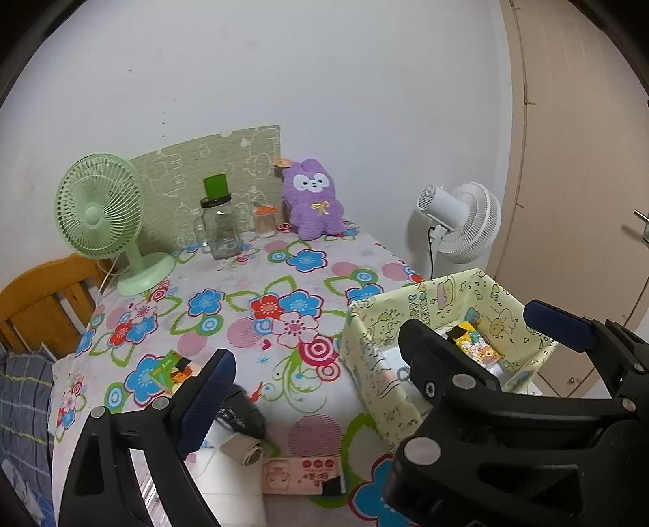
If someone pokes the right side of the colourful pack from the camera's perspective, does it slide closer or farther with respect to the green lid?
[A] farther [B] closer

B

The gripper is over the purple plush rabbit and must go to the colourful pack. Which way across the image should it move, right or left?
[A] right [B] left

A

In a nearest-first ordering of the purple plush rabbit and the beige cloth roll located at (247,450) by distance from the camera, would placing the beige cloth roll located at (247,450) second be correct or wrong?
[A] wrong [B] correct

A

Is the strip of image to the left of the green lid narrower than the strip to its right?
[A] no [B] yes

B

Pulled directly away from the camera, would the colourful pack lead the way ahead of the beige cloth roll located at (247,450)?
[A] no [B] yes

B

